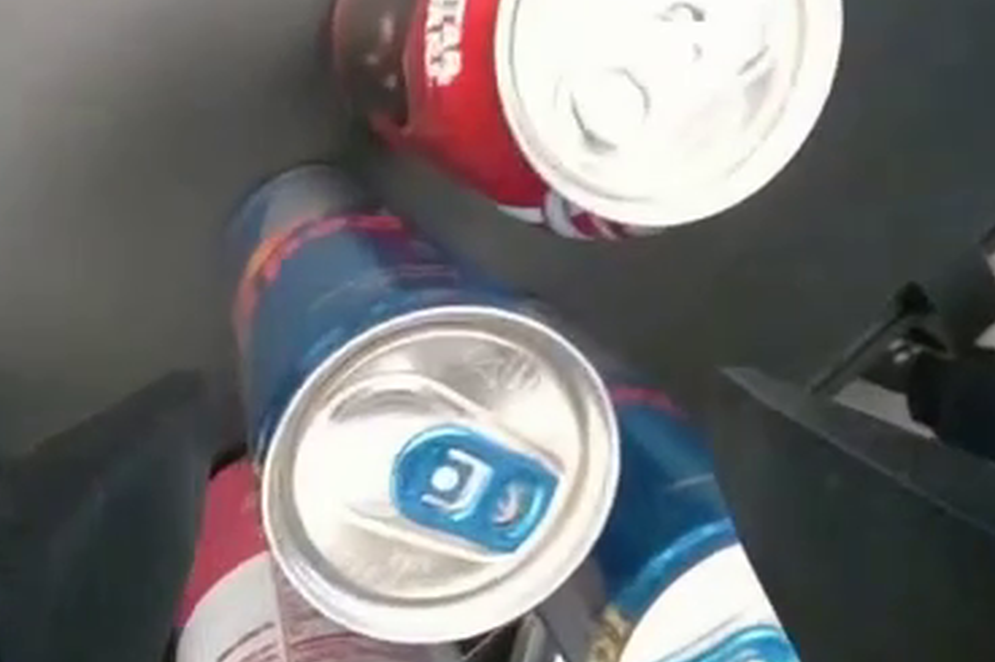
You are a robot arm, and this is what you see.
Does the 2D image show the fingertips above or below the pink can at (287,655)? above
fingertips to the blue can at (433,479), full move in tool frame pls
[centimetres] 0.2 to the left; 1.7 down; 1.1 forward
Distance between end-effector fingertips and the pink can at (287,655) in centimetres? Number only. 8.2
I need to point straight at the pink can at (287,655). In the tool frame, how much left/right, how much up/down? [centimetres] 2.7 to the left; 7.0 down
